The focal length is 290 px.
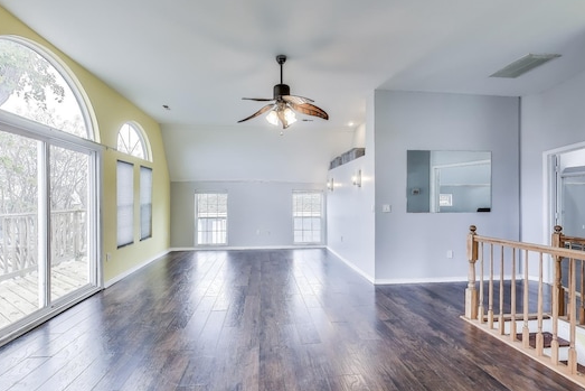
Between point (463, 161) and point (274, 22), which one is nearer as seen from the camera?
point (274, 22)

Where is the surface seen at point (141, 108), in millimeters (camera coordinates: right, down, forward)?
(-2763, -1583, 5304)

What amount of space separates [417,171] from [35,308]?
5.17m

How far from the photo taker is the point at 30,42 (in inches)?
113

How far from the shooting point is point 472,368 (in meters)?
2.22

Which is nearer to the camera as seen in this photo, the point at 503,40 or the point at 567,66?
the point at 503,40

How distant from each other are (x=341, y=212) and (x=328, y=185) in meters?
1.33

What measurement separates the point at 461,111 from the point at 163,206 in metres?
6.41

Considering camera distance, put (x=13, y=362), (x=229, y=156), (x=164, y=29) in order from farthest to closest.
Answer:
(x=229, y=156) > (x=164, y=29) > (x=13, y=362)

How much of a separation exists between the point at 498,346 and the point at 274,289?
2.61 meters

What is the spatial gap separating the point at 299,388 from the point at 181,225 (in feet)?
20.8

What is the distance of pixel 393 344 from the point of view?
101 inches

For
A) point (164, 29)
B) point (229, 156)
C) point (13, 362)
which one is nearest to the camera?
point (13, 362)

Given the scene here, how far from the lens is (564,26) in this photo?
282 centimetres

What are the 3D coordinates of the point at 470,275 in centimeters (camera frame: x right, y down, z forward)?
(191, 86, 315)

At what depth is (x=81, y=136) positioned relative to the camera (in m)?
3.80

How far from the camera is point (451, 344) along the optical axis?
8.48 feet

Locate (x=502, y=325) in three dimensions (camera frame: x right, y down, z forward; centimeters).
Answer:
(197, 122, 274)

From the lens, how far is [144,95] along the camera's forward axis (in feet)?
15.2

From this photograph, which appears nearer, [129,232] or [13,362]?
[13,362]

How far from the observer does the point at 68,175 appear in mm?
3701

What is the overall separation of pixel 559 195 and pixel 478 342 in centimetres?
316

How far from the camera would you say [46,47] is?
3.02 m
